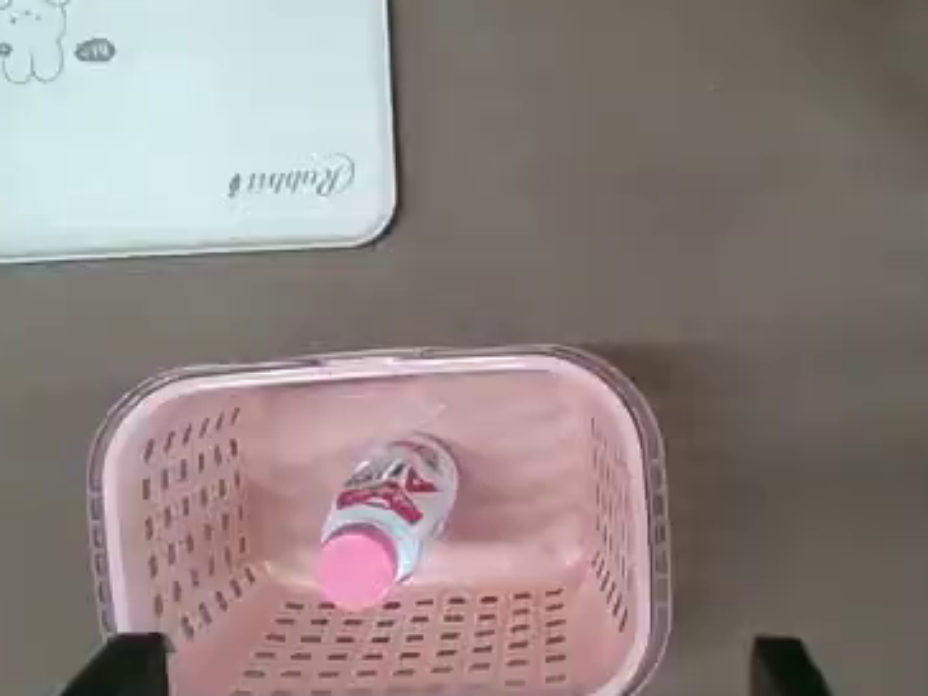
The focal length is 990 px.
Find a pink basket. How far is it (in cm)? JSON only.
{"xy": [529, 620], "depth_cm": 62.2}
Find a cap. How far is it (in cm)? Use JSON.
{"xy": [358, 569], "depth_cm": 47.6}
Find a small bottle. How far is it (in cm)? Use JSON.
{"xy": [393, 506], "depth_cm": 51.9}
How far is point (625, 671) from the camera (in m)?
0.51
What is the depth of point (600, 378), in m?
0.50
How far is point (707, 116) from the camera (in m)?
0.66
